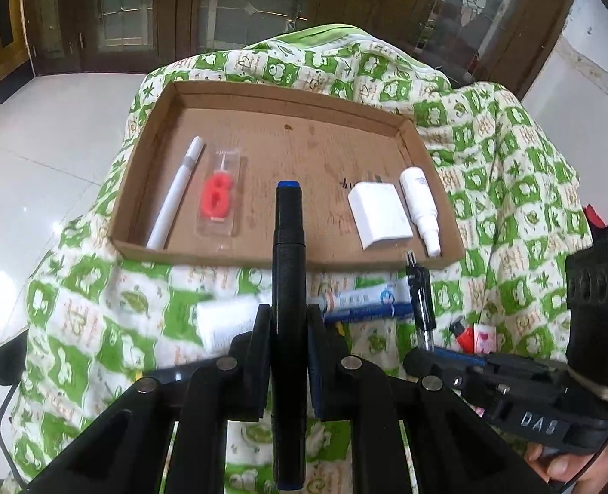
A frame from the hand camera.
Say which is nearer to the lens: the white spray bottle seen at (420, 201) or the packaged red candle seen at (216, 193). Reply in plain English.
Should be the packaged red candle.
what depth is the point at (284, 72) at
(in m) Reply in plain English.
Roughly 0.287 m.
what depth is the shallow cardboard tray seen at (214, 258) at
(in m) Reply in plain English.
That's 0.165 m.
Which is more close to camera, the point at (116, 296) or the white charger seen at (379, 215)? Reply in plain English.
The point at (116, 296) is in front.
depth from camera for the white pen seen at (176, 197)
(in m) Reply in plain English.
Its depth is about 0.192 m.
Report the point-to-point distance between the point at (284, 72) and the shallow cardboard tray seen at (214, 258). (in m) Reply in plain English.
The distance is about 0.263 m.
What distance is the point at (250, 414) from the camera at? (in m) Reply in plain English.
I'd say 0.065 m.
Estimate how far the packaged red candle seen at (216, 193) lies from the white charger seen at (379, 215) in the physical scene. (in m) Reply in plain English.
I'd say 0.137 m.
